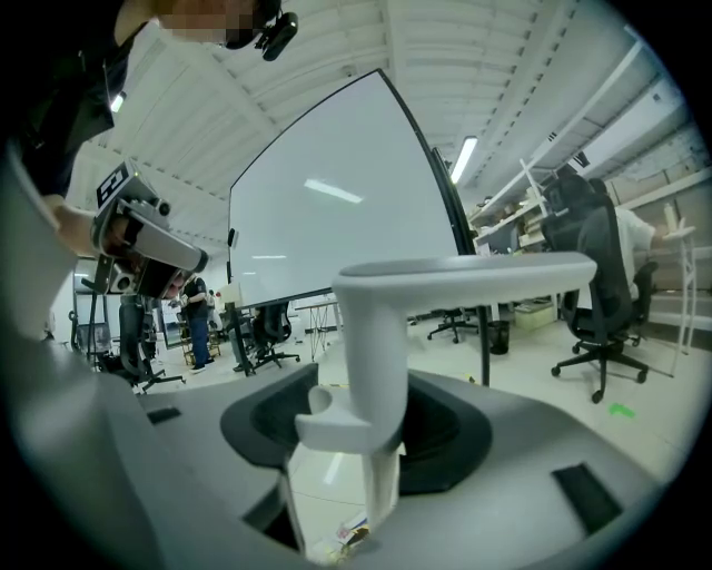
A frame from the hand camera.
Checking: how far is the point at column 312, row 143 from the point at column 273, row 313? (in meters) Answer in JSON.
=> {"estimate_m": 1.83}
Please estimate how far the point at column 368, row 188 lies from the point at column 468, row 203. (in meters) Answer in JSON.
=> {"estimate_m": 4.15}
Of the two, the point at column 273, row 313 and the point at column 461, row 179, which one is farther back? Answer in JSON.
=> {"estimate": "point at column 461, row 179"}
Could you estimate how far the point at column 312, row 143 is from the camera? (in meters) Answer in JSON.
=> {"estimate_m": 0.59}
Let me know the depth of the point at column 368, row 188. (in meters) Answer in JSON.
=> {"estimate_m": 0.48}
